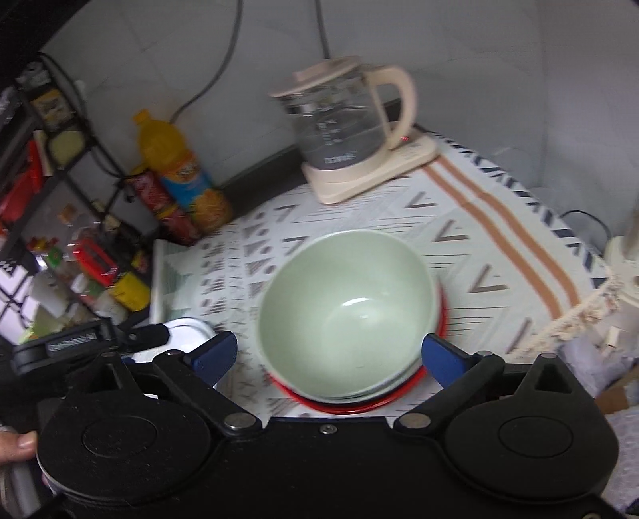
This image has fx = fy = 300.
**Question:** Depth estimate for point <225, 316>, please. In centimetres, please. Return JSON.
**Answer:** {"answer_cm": 40.9}

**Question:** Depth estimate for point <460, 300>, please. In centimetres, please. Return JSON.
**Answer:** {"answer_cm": 30.0}

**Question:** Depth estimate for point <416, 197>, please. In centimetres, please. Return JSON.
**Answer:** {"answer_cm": 42.2}

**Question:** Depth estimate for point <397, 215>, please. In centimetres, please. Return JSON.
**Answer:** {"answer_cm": 40.9}

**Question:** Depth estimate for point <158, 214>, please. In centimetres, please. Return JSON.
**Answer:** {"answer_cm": 51.7}

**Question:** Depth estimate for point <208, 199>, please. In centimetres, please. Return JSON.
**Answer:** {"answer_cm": 51.5}

